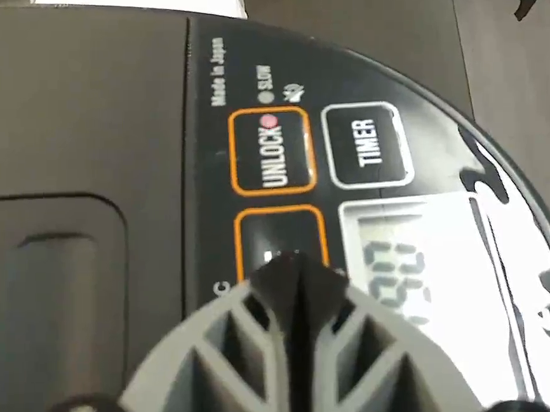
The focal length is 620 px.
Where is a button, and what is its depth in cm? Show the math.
Location: (368, 143)
Edges: (328, 152), (406, 138)
Size in pixels = sqrt((406 - 328)^2 + (152 - 138)^2) = 79 px
Real size ≈ 1.8 cm
Distance from the camera = focal length * real size / size in pixels = 620 * 1.8 / 79 = 14.1 cm
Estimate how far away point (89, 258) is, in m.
0.119
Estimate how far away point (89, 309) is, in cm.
11.3
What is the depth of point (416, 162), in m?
0.135
